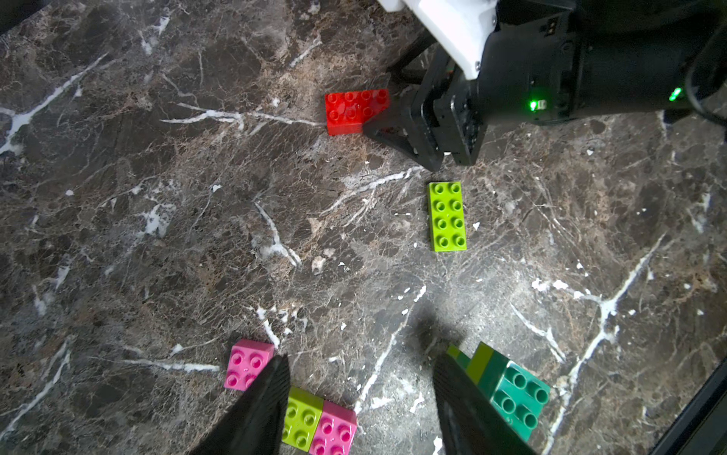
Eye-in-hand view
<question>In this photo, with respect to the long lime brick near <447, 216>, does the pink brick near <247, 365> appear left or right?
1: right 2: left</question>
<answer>2: left</answer>
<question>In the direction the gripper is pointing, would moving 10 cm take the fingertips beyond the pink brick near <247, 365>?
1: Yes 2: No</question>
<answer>1: Yes</answer>
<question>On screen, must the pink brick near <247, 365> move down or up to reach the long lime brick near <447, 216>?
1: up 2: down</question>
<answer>1: up</answer>
